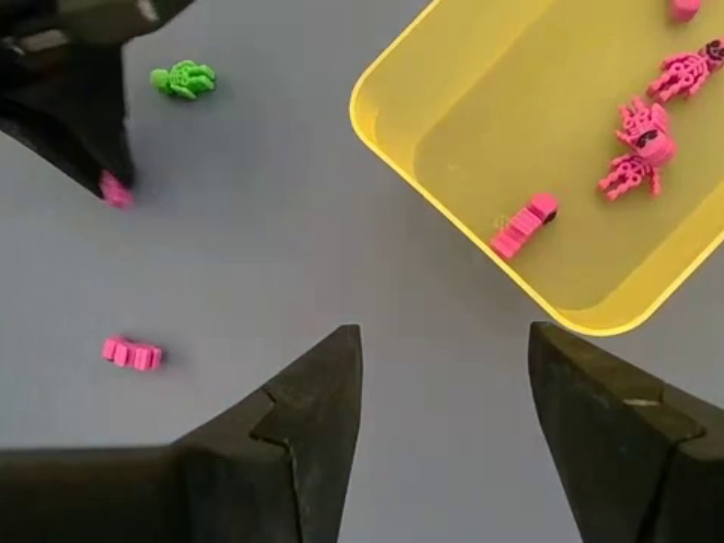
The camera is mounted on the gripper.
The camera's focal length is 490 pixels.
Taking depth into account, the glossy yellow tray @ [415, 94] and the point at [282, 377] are 0.161 metres apart.
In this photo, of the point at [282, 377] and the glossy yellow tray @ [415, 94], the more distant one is the glossy yellow tray @ [415, 94].
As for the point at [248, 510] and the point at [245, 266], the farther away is the point at [245, 266].
